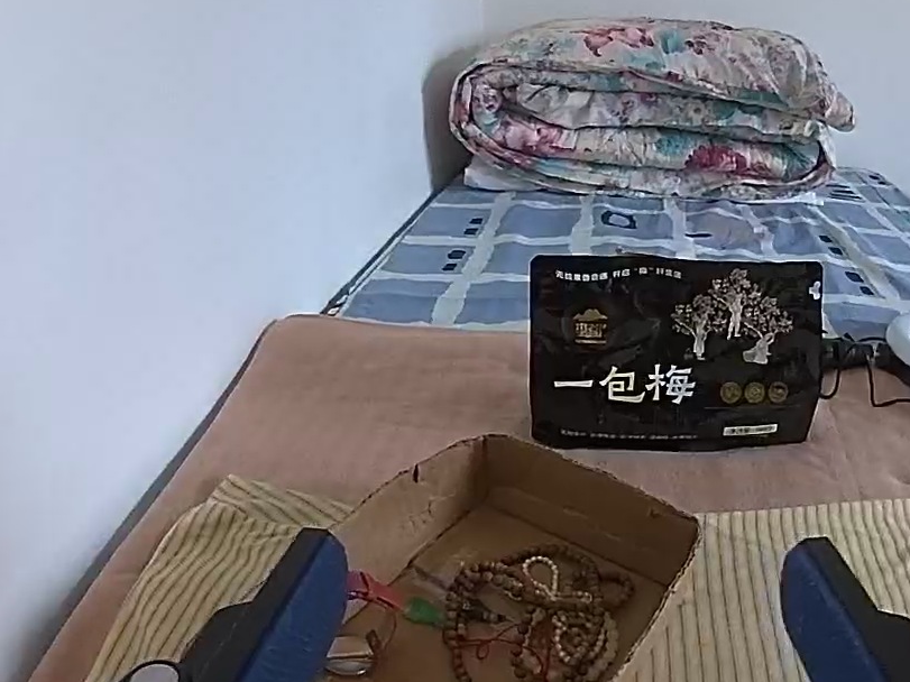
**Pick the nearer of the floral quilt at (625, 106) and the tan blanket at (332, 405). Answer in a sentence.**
In the comparison between the floral quilt at (625, 106) and the tan blanket at (332, 405), the closer to the camera is the tan blanket.

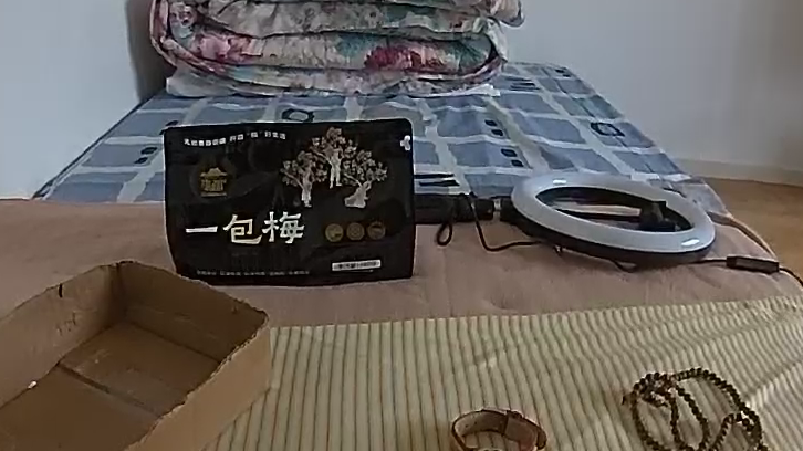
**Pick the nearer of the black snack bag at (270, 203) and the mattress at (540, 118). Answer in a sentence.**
In the comparison between the black snack bag at (270, 203) and the mattress at (540, 118), the closer to the camera is the black snack bag.

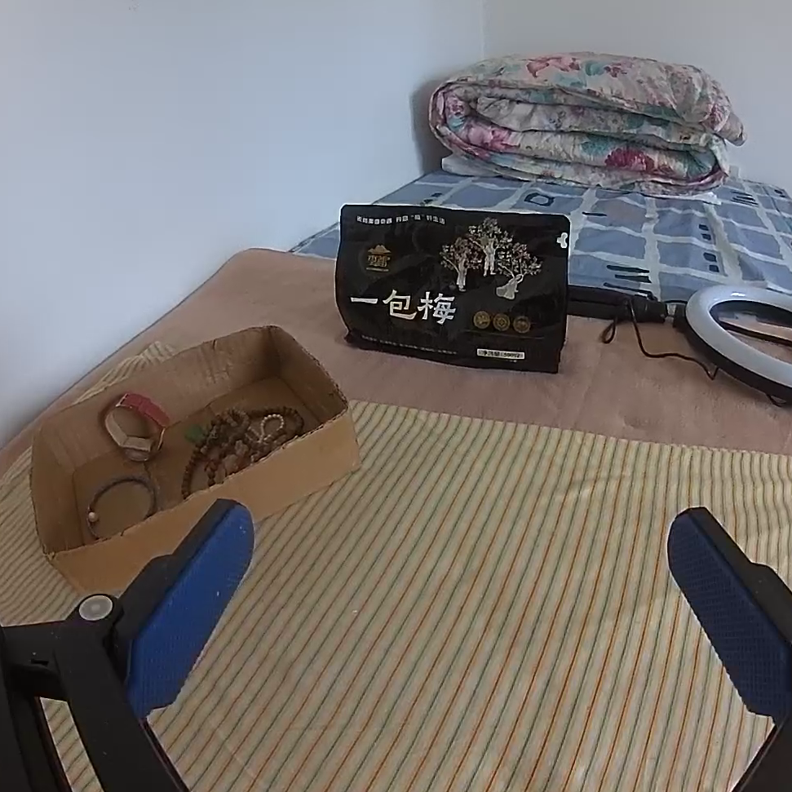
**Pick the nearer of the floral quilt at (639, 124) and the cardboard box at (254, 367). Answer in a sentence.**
In the comparison between the floral quilt at (639, 124) and the cardboard box at (254, 367), the closer to the camera is the cardboard box.

